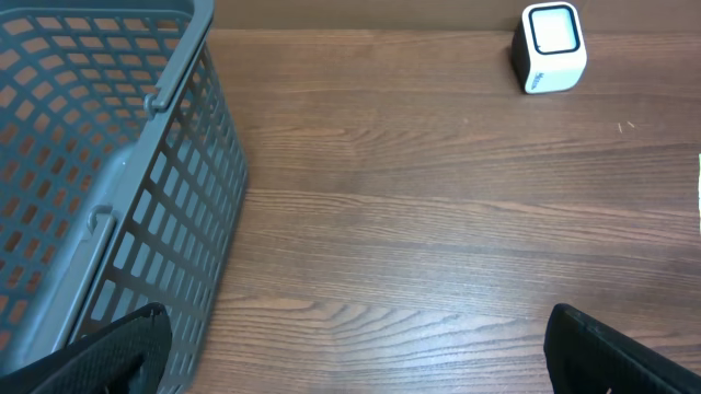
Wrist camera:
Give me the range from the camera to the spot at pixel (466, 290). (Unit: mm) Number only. 459
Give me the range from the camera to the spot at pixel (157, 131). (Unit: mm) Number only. 273
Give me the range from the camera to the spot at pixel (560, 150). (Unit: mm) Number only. 546
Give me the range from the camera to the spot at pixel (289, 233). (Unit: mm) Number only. 511
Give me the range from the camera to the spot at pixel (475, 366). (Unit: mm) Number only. 418
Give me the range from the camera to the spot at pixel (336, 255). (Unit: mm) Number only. 492
